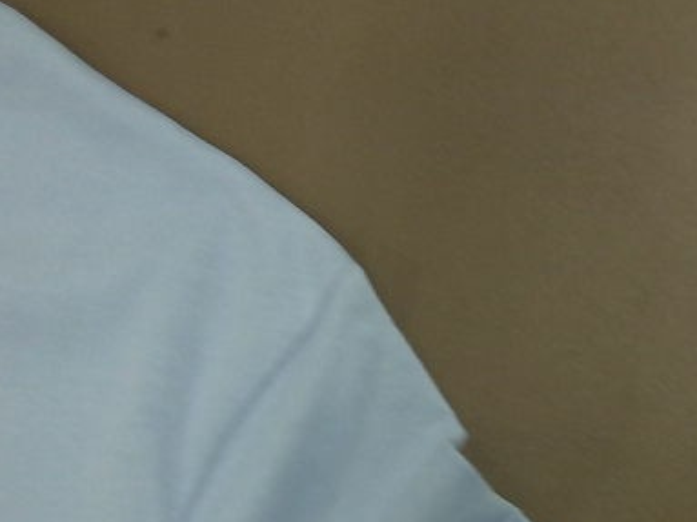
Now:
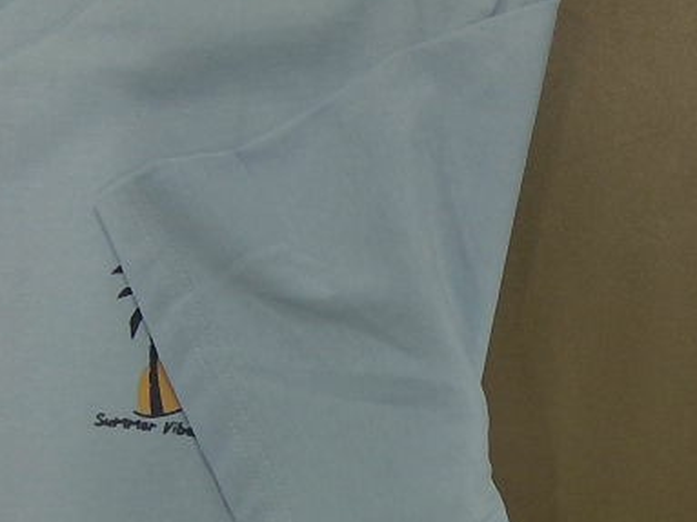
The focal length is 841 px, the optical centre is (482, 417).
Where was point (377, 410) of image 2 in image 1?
out of view
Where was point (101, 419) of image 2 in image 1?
out of view
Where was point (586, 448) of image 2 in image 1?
out of view
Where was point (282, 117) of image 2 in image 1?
out of view
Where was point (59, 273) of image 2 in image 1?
out of view
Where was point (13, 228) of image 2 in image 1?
out of view
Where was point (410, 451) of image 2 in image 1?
out of view
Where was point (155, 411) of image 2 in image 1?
out of view
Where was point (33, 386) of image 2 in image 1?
out of view
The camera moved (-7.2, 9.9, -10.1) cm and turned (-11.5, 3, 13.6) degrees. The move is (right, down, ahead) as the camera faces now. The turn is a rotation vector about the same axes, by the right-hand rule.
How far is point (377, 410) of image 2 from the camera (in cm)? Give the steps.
In image 1: out of view, so can't triangulate
Estimated depth ~ 31.8 cm
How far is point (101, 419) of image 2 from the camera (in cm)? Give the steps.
In image 1: out of view, so can't triangulate
Estimated depth ~ 31.7 cm
